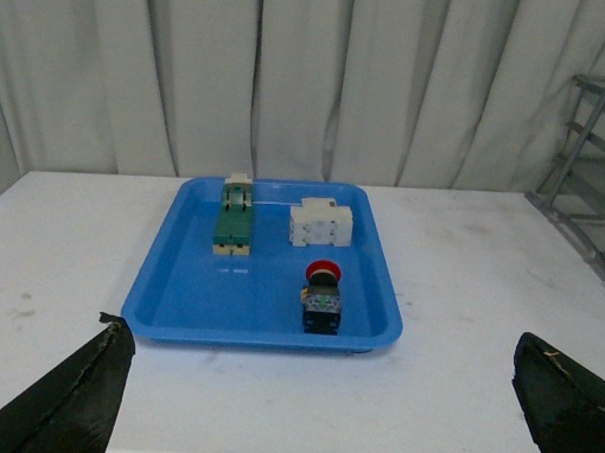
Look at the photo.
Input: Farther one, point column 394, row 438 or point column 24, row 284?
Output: Point column 24, row 284.
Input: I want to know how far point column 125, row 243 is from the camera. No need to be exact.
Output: Around 582 mm.
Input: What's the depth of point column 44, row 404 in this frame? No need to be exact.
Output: Around 70 mm.
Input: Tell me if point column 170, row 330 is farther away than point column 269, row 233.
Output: No.
